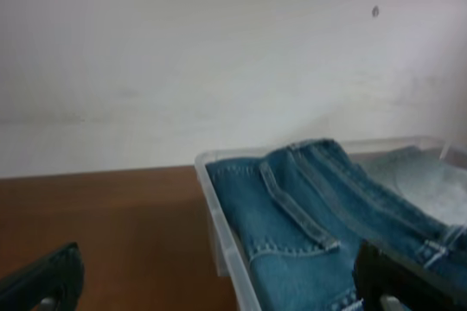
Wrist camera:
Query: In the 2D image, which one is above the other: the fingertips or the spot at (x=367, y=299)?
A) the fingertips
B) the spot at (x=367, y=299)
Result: A
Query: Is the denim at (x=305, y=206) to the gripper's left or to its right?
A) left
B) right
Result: B
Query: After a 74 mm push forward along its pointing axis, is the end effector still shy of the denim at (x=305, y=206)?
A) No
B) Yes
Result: B
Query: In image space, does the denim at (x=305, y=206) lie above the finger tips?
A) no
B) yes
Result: B
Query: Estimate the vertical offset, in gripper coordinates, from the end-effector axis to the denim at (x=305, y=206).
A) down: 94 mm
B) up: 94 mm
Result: A
